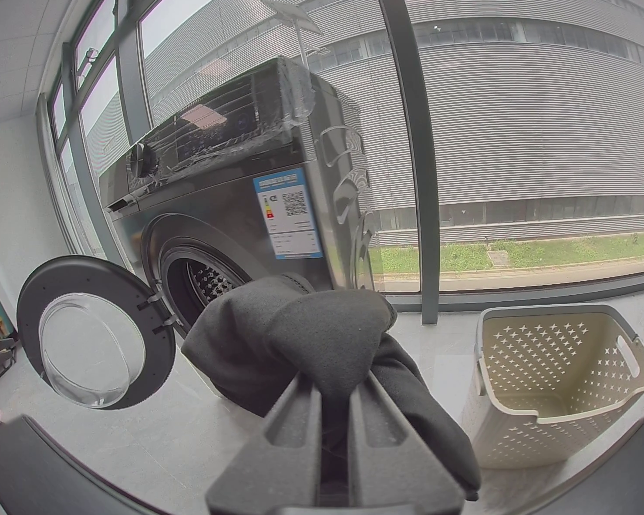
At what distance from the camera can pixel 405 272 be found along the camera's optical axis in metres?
0.96

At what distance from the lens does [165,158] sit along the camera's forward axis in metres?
0.29

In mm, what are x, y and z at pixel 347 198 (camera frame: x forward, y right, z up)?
(358, 42, 96)

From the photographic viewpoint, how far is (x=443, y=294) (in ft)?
3.11

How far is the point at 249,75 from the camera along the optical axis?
0.20m

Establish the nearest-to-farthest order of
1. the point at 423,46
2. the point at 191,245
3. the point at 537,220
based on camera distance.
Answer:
the point at 191,245 < the point at 423,46 < the point at 537,220

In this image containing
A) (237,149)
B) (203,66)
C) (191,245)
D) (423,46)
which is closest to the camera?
(237,149)

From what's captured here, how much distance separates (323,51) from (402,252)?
0.87 meters

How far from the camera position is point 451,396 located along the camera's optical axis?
59.4cm

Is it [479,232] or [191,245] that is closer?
[191,245]

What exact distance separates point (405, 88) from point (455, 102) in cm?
18.5

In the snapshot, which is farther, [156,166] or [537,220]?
[537,220]

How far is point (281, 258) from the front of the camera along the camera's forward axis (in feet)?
1.00

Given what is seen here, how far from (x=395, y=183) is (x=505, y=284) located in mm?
668

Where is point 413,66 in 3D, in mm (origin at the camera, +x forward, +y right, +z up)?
(498, 268, 558)

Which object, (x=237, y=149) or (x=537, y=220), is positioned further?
(x=537, y=220)

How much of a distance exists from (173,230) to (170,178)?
4.38 inches

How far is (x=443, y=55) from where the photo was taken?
505mm

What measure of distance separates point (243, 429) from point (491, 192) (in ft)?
3.92

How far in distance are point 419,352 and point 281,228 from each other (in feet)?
2.54

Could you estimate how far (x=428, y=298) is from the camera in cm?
84.7

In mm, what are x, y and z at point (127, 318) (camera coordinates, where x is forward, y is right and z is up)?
(457, -489, -162)

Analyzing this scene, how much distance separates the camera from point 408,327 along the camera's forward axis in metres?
0.92
